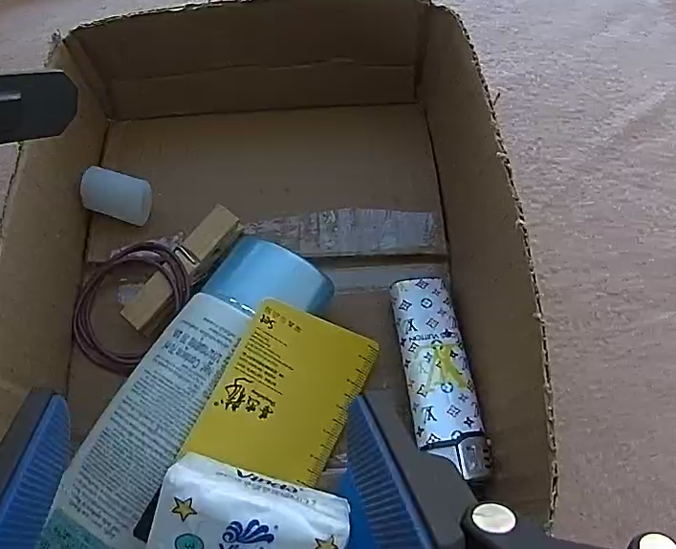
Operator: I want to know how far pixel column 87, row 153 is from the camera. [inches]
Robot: 9.5 inches
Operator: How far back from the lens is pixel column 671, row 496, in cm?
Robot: 20.2 centimeters
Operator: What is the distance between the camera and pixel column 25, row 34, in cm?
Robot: 30.6 centimeters
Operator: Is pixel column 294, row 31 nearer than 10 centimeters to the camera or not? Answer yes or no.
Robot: no
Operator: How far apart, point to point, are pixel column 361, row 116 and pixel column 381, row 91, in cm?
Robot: 1.5 centimeters
